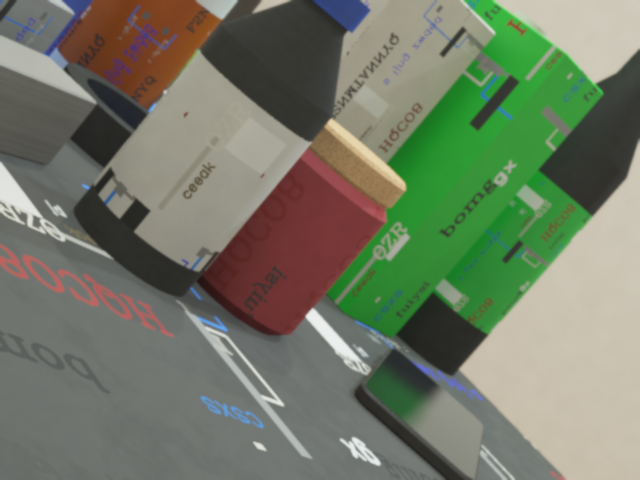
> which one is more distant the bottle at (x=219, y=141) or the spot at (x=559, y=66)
the spot at (x=559, y=66)
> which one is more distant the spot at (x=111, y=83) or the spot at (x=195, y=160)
the spot at (x=111, y=83)
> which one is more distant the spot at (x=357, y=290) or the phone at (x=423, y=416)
the spot at (x=357, y=290)
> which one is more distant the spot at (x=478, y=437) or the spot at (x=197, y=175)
the spot at (x=478, y=437)
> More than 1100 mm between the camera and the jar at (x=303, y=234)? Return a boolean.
false
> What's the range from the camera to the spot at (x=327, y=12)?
540 mm
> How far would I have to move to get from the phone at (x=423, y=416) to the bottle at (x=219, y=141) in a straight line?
221 mm
